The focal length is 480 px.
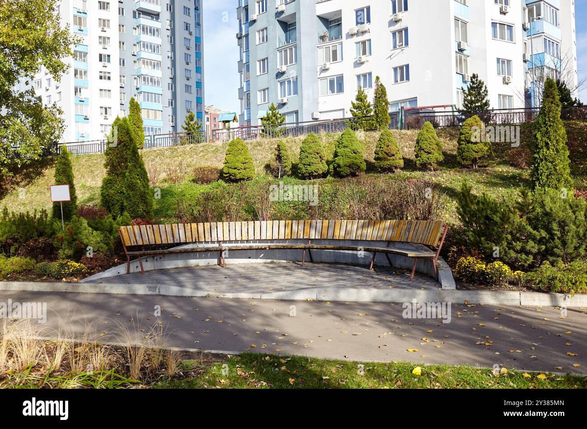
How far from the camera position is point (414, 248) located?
10.6 metres

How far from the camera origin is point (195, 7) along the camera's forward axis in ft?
246

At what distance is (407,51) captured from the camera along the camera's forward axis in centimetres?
3619

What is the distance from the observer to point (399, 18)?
36469mm

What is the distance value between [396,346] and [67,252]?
8520 millimetres

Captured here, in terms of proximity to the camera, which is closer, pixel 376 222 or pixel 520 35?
pixel 376 222

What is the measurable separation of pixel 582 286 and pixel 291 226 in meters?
6.81

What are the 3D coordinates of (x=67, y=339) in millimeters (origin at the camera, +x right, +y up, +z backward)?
(-2683, -1480, -5641)

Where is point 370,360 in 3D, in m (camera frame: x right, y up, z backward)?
(0.80, -1.53, -5.00)

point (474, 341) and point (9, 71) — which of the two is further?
point (9, 71)

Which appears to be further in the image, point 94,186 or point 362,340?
point 94,186

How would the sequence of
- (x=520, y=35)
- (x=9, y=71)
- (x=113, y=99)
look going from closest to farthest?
(x=9, y=71)
(x=520, y=35)
(x=113, y=99)

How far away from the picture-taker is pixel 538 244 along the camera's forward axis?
8.41 m

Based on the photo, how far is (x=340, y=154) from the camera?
21.5 metres

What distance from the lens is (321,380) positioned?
14.3 ft

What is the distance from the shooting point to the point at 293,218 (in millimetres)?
14906

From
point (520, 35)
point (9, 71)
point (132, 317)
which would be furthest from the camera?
point (520, 35)

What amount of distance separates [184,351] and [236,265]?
22.9 feet

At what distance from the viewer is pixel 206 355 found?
5207 mm

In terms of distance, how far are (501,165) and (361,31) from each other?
2306cm

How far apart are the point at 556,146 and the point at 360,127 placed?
1351 centimetres

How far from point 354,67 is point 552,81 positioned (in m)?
25.0

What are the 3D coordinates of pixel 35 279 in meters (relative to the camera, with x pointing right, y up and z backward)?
(-5.81, -1.46, -10.69)
